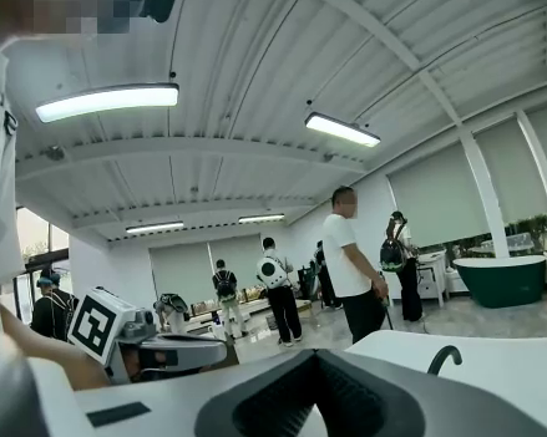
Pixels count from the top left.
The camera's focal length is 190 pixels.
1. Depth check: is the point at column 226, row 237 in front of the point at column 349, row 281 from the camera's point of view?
no
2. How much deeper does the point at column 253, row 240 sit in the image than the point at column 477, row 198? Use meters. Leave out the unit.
3.16
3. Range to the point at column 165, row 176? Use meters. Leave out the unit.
2.72
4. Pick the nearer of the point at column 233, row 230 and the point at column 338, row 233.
point at column 338, row 233
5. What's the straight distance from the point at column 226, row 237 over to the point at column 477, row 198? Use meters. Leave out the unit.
5.27
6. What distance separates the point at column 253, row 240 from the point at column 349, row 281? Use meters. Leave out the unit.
3.85
